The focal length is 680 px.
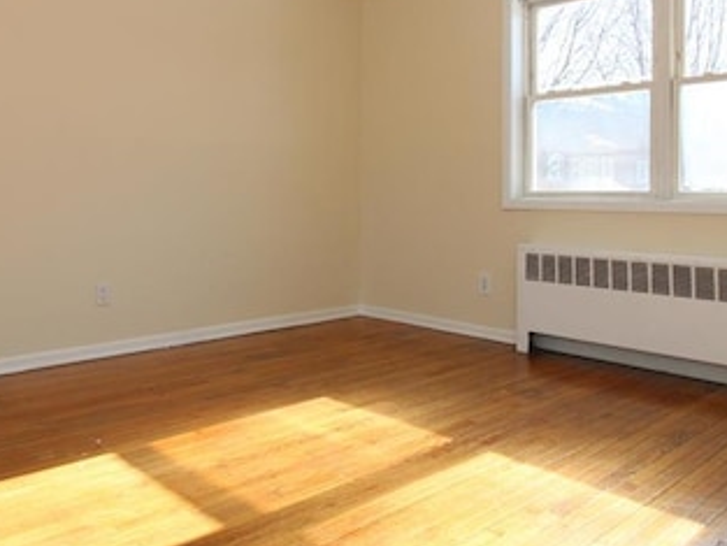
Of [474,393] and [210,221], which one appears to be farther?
[210,221]

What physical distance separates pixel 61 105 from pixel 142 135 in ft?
1.75

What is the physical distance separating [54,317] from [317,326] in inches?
75.7

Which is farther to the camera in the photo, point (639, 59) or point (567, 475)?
point (639, 59)

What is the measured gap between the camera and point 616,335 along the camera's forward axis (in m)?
3.96

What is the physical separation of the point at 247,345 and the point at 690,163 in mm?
2912

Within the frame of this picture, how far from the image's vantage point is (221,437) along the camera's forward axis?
2840mm

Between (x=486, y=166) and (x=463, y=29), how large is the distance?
3.29 feet

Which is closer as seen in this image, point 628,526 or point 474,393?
point 628,526

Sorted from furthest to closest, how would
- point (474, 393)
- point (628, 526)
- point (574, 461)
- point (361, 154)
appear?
point (361, 154)
point (474, 393)
point (574, 461)
point (628, 526)

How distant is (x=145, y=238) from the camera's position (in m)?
4.23

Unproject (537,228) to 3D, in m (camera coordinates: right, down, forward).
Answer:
(1.12, -0.30, 4.43)

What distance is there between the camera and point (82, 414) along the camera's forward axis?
308 centimetres

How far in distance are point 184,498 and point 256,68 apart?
3299 millimetres

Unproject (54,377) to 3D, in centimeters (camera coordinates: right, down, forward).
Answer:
(-167, 55, 366)

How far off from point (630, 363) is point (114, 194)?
3229 millimetres

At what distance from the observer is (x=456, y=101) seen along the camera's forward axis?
15.7 ft

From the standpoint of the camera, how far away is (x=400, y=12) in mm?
5102

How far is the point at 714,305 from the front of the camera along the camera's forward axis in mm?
3573

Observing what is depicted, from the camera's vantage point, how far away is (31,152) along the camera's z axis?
3680mm

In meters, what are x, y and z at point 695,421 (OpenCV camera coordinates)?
(1.45, 0.63, 3.10)

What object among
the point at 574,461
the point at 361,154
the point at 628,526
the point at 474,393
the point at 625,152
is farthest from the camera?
the point at 361,154

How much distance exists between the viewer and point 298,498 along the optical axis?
7.54ft
